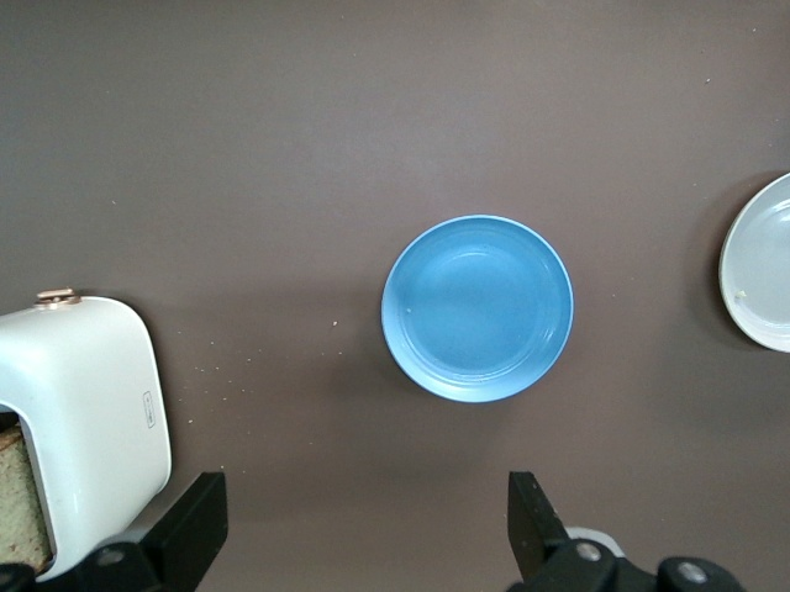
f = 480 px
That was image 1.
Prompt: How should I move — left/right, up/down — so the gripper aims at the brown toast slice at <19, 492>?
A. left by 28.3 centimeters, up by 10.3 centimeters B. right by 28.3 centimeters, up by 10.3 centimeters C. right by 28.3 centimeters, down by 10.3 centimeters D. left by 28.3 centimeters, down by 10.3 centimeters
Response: D.

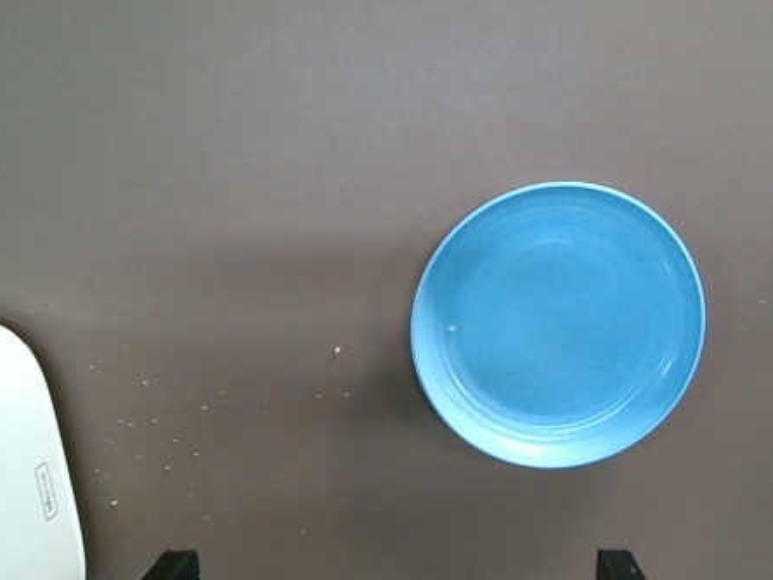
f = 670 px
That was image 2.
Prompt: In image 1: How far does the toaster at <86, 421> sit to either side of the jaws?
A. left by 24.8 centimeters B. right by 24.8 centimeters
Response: A.

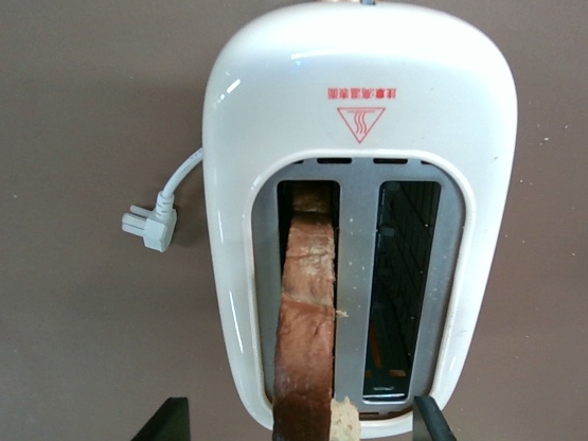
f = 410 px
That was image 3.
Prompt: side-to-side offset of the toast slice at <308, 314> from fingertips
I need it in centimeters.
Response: Right by 0.4 centimeters.

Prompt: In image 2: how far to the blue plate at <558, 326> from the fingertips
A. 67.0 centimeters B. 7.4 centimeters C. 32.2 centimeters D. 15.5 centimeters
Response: C.

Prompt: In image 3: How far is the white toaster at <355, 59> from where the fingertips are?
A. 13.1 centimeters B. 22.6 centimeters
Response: A.

